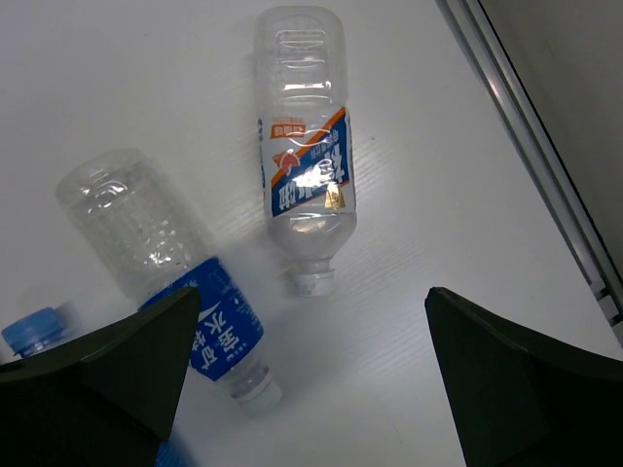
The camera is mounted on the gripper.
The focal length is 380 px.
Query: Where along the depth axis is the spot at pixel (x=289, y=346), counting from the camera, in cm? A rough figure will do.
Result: Around 31 centimetres.
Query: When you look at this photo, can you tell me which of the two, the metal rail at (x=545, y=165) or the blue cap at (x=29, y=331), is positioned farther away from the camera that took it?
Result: Probably the metal rail.
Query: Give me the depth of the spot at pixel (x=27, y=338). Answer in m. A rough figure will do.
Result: About 0.25 metres from the camera.
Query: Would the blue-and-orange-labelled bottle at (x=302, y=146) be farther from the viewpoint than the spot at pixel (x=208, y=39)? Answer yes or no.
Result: No.
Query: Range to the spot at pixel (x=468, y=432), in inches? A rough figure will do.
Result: 4 inches from the camera.
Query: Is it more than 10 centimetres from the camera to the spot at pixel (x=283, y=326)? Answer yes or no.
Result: Yes.
